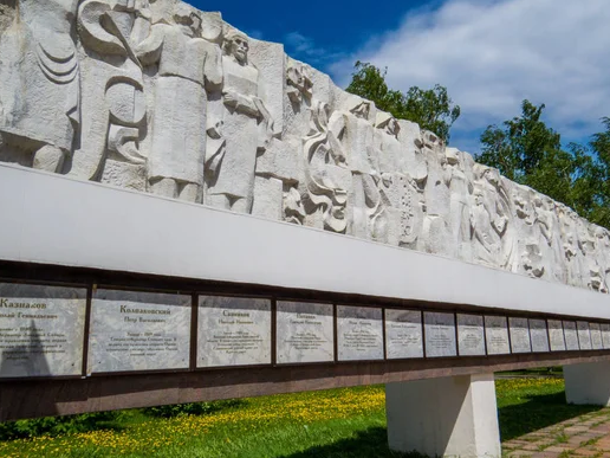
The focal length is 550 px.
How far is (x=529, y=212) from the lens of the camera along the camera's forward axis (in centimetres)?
789

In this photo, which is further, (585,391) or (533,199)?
(585,391)

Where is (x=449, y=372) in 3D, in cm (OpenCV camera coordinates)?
(133, 132, 498)

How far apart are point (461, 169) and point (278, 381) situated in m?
4.03

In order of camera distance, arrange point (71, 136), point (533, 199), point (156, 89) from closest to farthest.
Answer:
point (71, 136) → point (156, 89) → point (533, 199)

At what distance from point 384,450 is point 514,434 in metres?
2.29

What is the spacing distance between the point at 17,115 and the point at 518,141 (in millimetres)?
21472

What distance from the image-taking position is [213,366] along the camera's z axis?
310 centimetres

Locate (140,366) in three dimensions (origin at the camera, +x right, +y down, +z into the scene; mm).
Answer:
(-838, 697, 2793)

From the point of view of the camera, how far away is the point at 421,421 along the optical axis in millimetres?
5881

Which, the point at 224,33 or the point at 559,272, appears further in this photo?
the point at 559,272

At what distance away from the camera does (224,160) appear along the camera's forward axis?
376 cm

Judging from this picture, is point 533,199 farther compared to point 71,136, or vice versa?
point 533,199

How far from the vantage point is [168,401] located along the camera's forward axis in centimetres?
291

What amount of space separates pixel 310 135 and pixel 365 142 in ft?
2.48

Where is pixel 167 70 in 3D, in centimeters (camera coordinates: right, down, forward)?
(-87, -101, 352)

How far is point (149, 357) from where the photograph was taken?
2840 millimetres

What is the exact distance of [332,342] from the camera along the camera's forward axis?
3.82 m

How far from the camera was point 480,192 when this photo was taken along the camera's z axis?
22.2 ft

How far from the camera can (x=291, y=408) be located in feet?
32.8

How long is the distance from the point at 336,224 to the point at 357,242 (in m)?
0.43

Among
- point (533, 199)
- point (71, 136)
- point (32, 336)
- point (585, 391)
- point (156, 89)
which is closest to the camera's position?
point (32, 336)

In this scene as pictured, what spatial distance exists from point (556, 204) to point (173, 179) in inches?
295
